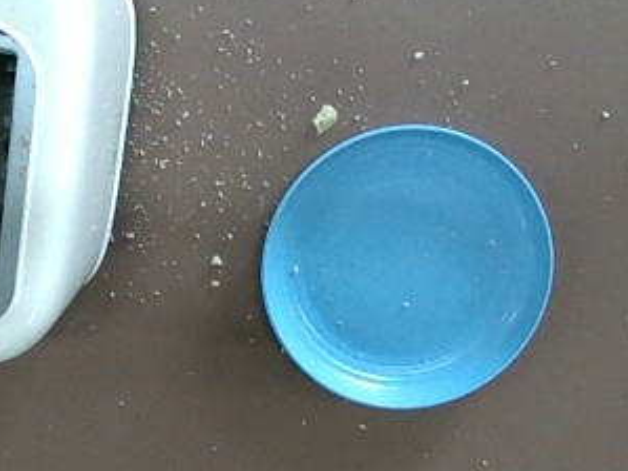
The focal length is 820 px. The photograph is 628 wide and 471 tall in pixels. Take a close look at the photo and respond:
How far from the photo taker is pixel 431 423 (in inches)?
23.84

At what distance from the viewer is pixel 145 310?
1.853 feet

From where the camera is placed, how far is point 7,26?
1.185 ft

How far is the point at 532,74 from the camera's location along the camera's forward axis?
55.3cm

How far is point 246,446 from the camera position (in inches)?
23.46

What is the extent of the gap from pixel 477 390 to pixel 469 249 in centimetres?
9.8

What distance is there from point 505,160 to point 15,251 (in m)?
0.31

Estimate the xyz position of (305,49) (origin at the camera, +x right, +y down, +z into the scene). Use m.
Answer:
(-0.006, -0.123, 0.535)

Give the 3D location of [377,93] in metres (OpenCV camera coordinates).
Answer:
(0.042, -0.095, 0.546)

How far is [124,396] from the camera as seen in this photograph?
57.8cm

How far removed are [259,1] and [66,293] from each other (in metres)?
0.23

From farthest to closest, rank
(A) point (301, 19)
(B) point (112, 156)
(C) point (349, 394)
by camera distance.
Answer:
(C) point (349, 394) > (A) point (301, 19) > (B) point (112, 156)

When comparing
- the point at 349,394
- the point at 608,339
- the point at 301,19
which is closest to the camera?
the point at 301,19

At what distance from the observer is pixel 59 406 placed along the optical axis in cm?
57.5

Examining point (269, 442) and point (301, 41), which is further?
point (269, 442)

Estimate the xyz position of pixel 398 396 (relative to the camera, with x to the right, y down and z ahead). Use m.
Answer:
(0.058, 0.112, 0.574)

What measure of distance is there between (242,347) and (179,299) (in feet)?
0.19

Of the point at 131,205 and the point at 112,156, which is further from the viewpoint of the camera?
the point at 131,205

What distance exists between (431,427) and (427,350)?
0.07m

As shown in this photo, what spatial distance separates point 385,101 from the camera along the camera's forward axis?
54.7 cm

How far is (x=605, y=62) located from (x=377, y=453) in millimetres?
320

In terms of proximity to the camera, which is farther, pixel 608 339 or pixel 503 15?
pixel 608 339

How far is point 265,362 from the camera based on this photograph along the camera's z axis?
582 millimetres
